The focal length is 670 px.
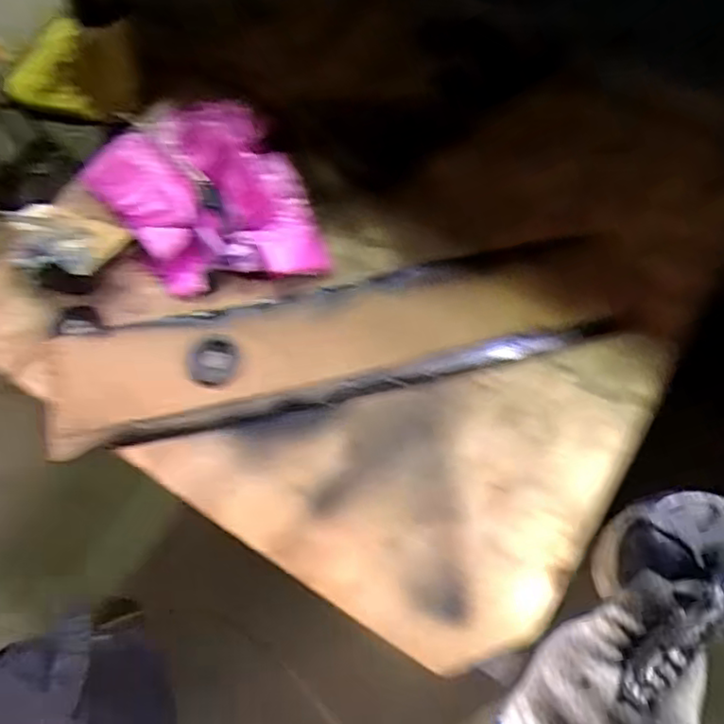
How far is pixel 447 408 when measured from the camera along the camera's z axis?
107.6 centimetres

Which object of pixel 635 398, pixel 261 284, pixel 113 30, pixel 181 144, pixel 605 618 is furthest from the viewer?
pixel 113 30

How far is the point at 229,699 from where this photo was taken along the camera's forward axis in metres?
1.12

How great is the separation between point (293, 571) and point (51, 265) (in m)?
0.69

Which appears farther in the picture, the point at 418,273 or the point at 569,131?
the point at 569,131

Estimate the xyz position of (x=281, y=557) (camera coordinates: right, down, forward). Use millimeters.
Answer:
(-119, 287, 986)

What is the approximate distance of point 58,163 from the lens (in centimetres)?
190.7

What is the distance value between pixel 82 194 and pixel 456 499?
2.947ft

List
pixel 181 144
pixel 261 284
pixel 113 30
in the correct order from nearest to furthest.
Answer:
pixel 261 284 < pixel 181 144 < pixel 113 30

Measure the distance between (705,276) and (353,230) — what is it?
2.301 feet

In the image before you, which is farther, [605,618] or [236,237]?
[236,237]

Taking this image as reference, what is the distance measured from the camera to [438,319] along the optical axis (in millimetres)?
1156

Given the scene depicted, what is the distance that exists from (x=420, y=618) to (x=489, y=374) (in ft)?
1.30

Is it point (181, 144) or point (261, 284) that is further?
point (181, 144)

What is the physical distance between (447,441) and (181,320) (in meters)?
0.50

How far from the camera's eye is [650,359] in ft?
3.53

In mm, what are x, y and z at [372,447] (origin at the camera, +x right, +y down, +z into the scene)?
(17, 135, 1056)

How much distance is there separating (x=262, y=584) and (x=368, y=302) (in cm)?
71.8

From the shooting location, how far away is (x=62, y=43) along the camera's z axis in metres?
2.02

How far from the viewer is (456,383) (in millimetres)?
1101

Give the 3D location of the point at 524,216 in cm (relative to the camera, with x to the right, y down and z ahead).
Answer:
(35.6, -31.9, 147.1)

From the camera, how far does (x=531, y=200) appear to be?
144.9cm

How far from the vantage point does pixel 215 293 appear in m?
1.19
